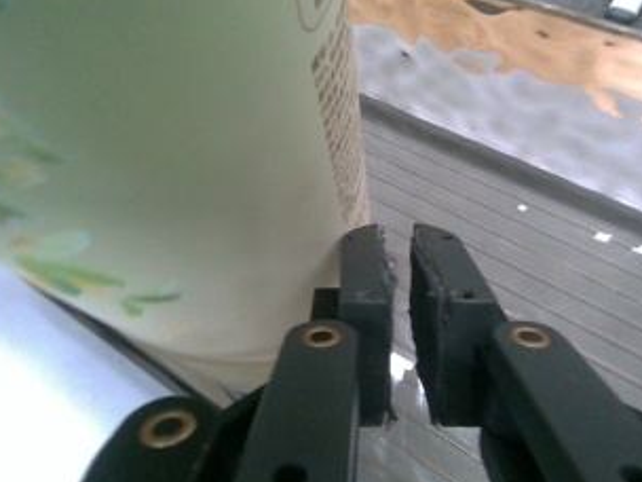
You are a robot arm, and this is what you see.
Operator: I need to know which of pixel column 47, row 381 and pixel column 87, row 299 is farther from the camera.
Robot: pixel column 47, row 381
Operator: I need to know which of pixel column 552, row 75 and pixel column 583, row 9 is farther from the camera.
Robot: pixel column 583, row 9
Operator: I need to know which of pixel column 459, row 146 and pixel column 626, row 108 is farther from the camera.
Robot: pixel column 459, row 146
